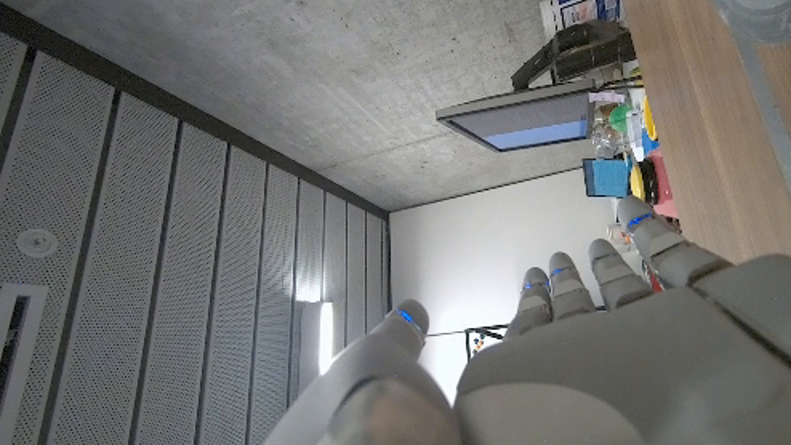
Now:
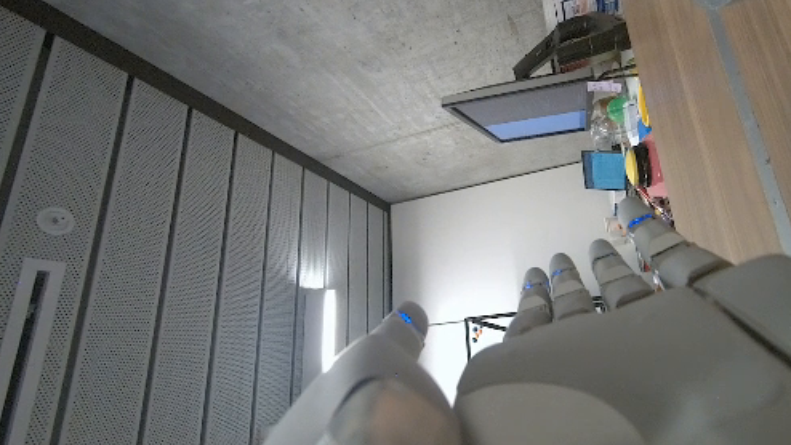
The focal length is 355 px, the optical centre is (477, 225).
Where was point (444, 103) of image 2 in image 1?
[440, 116]
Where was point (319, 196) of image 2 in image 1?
[315, 205]
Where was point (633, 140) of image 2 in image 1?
[637, 150]
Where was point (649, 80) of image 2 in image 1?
[656, 91]
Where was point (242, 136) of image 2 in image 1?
[235, 148]
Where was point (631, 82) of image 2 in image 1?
[635, 93]
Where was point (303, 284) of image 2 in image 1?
[299, 294]
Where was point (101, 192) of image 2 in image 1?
[87, 211]
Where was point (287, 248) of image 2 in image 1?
[282, 259]
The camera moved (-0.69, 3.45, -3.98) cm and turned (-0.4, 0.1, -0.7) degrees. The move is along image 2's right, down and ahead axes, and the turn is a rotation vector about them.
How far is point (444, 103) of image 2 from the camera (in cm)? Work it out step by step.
In image 1: (440, 116)
Lens distortion: small, but non-square pixels can throw off triangulation
Estimated depth ~ 88.5 cm
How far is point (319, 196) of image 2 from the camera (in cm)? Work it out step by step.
In image 1: (315, 205)
Lens distortion: small
Corrected for the turn = (315, 205) rotated by (0.4, -0.1, 0.7) degrees = (314, 201)
Shift in x = 314 - 319 = -5 px, too small to triangulate
Estimated depth ~ 206.0 cm
